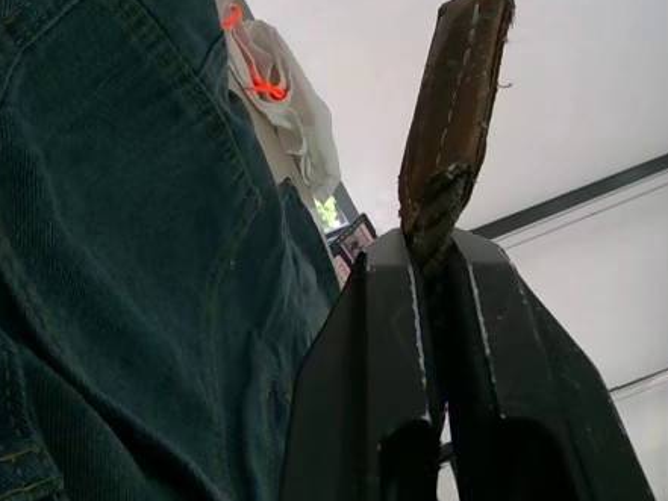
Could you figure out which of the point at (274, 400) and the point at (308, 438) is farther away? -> The point at (274, 400).
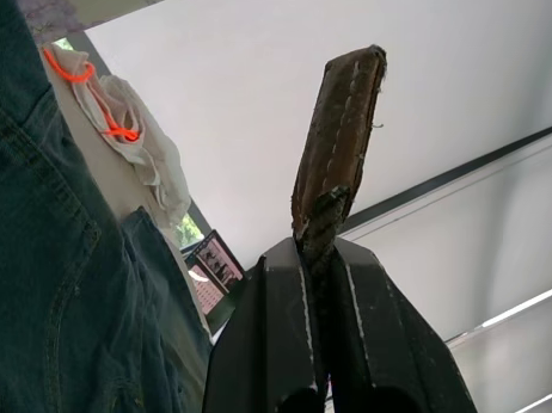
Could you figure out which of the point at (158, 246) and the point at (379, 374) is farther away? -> The point at (158, 246).
